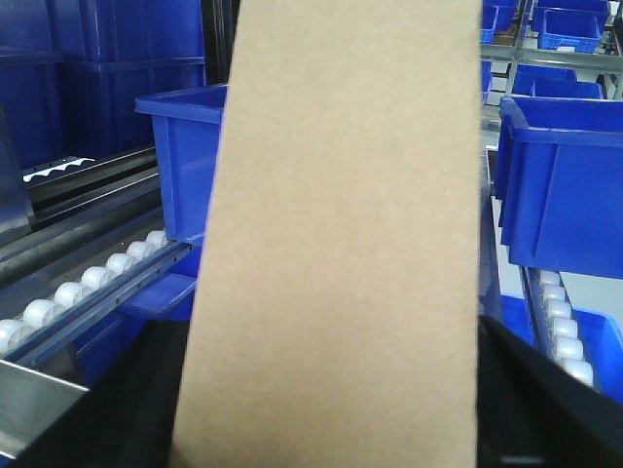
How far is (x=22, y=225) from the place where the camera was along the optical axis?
52.8 cm

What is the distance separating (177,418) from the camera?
0.08 m

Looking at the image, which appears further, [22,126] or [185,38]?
[185,38]

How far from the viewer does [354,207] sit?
0.09 metres

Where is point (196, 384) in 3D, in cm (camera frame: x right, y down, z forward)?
(-2.0, 2.9, 8.4)

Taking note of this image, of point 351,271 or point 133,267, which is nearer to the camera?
point 351,271

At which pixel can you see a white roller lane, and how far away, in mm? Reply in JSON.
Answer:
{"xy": [78, 288], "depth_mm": 484}

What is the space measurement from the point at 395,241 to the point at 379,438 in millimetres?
33

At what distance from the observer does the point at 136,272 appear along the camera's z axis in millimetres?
550

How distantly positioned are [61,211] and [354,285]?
1.970 ft

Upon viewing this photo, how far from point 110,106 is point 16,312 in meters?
0.47

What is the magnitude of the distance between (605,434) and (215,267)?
0.07 metres

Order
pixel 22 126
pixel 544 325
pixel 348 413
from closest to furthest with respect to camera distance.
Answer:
1. pixel 348 413
2. pixel 544 325
3. pixel 22 126

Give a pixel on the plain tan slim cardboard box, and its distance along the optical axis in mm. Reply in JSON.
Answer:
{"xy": [341, 224], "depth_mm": 87}

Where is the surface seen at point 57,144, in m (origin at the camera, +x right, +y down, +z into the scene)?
(-0.438, -0.125, 0.836)

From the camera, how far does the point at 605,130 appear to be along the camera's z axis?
2.502 feet

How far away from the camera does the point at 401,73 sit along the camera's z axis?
0.09m

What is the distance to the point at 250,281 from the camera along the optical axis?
0.09 metres

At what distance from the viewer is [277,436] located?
8.2 cm
